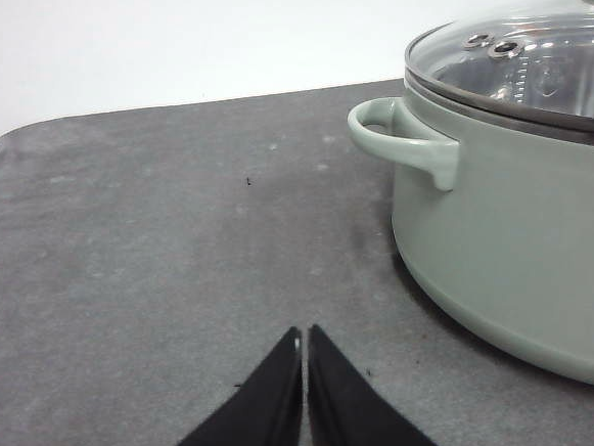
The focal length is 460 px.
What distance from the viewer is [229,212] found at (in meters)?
0.428

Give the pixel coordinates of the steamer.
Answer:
(522,239)

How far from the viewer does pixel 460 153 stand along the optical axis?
0.686ft

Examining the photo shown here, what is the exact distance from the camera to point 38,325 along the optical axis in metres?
0.322

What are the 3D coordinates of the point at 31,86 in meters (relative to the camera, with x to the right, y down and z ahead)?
(-0.389, -0.200, 0.697)

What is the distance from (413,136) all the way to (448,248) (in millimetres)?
60

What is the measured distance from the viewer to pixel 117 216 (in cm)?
44.2

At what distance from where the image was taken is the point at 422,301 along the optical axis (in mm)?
302

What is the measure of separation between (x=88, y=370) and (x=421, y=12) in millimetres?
643

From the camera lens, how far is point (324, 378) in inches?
3.77

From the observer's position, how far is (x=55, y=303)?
34.0 cm

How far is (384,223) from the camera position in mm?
386

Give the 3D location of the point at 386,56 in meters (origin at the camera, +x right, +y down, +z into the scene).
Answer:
(0.138, -0.255, 0.713)

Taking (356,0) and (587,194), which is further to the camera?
(356,0)

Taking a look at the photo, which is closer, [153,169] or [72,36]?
[153,169]

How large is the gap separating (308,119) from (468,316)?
0.429 m

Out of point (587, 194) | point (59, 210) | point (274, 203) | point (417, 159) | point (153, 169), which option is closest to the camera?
point (587, 194)

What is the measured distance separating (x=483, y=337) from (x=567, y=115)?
129 millimetres
